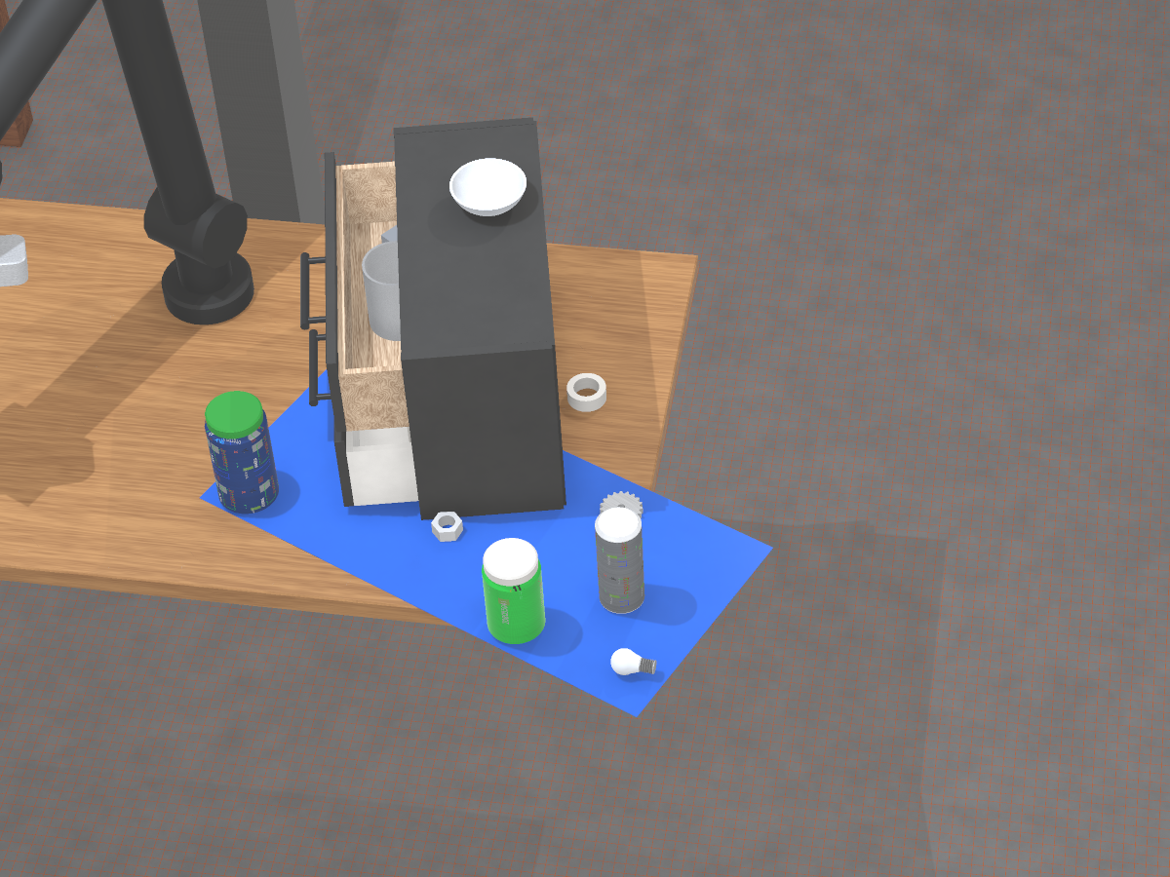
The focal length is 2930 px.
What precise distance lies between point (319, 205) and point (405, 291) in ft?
5.16

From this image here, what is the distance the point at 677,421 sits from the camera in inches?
184.13

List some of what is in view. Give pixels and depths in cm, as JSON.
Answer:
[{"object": "nut", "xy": [447, 520], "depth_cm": 348.7}]

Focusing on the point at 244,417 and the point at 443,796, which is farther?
the point at 443,796

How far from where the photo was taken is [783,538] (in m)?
4.50

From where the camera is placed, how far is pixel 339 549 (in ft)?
11.40

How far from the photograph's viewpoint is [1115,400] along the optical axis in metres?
4.67

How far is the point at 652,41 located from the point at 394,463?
2.05 m

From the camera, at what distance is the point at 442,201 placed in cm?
347.8

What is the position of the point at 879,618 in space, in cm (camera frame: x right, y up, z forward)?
(44.2, -26.9, 438.3)

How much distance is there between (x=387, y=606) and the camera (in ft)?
11.20

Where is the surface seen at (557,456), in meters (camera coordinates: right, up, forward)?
(-0.033, -0.021, 3.433)

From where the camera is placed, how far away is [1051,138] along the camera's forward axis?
509.9 centimetres

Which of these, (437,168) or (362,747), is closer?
(437,168)

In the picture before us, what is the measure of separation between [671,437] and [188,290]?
1136 mm

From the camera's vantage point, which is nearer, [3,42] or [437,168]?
[3,42]

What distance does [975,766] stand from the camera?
164.95 inches

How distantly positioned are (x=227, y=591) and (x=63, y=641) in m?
1.05
